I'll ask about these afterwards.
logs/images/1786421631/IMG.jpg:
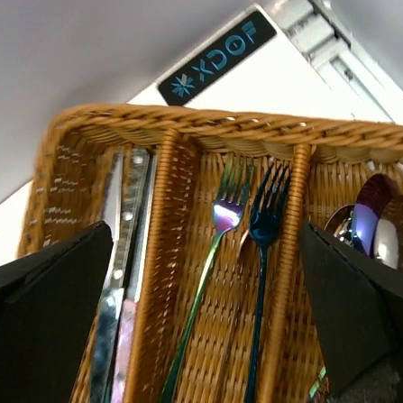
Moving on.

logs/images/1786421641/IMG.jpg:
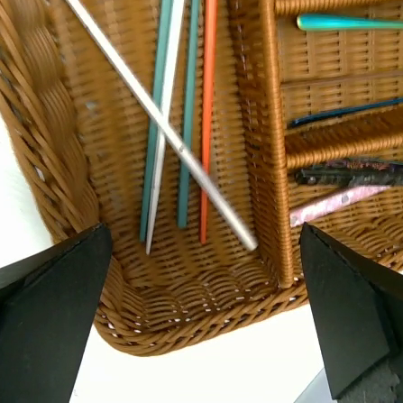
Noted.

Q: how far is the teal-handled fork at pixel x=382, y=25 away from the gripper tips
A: 20.6 cm, roughly.
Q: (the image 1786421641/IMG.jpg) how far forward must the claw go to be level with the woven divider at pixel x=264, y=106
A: 8.4 cm along the approach axis.
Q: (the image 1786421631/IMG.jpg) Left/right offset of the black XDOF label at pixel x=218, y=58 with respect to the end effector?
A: I'd say 0.4 cm right.
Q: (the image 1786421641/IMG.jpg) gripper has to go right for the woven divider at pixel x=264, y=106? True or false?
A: True.
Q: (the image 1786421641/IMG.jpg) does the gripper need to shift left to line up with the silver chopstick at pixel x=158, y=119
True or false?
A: True.
